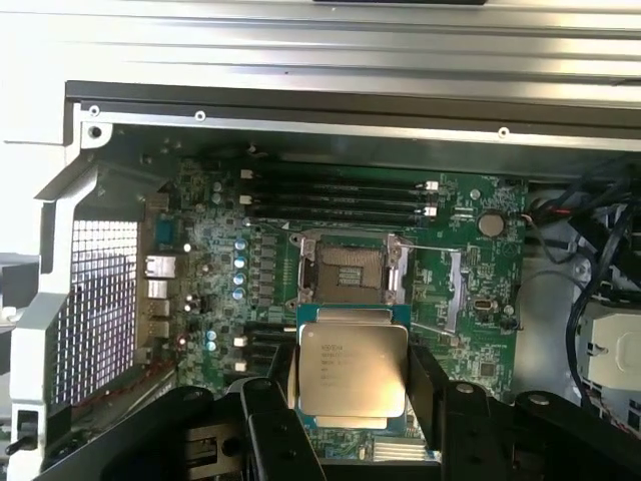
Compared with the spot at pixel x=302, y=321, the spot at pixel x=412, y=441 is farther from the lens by 18 centimetres.
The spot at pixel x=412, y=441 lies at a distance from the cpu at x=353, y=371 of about 24 centimetres.
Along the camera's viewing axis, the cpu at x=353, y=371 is 14 centimetres out.
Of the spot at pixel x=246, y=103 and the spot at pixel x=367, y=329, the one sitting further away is the spot at pixel x=246, y=103.
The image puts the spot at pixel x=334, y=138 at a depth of 20 centimetres.
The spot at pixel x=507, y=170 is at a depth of 31 centimetres.
